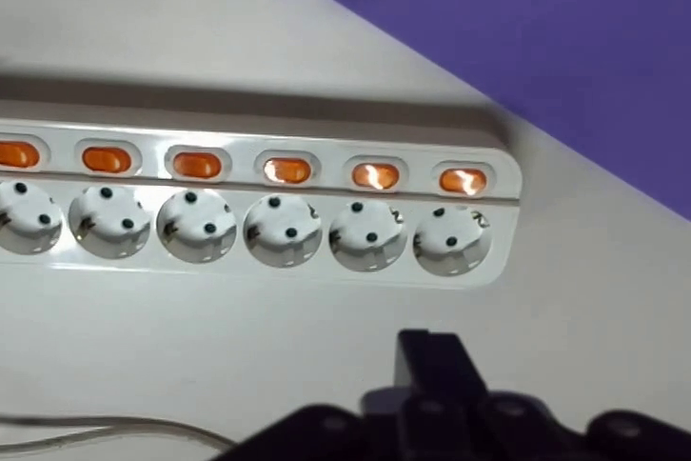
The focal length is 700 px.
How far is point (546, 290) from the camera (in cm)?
40.8
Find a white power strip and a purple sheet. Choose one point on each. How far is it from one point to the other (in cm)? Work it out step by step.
White power strip: pixel (59, 186), depth: about 32.9 cm
Purple sheet: pixel (656, 52), depth: about 33.7 cm
Offset in the image plane: about 29.3 cm
Depth offset = 33.7 - 32.9 = 0.8 cm
Total distance = sqrt(offset in the image plane^2 + depth offset^2) = sqrt(29.3^2 + 0.8^2) = 29.3 cm
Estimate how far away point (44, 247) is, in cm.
34.8
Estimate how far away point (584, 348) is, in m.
0.430
